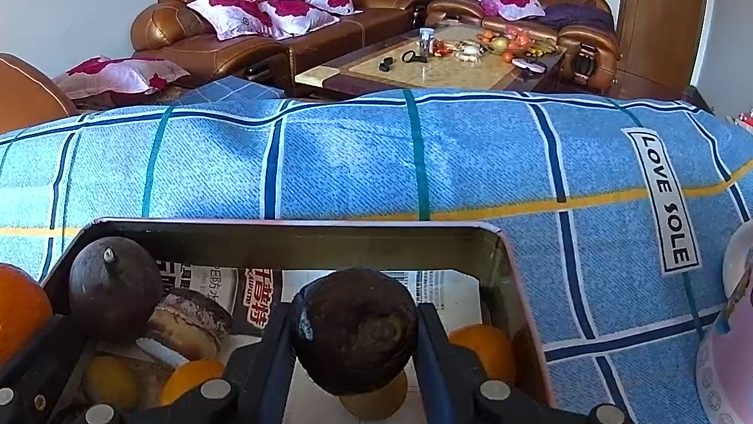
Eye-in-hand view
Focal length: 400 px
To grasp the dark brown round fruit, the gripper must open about 0.035 m.
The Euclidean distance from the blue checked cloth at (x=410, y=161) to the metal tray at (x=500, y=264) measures 0.078 m.
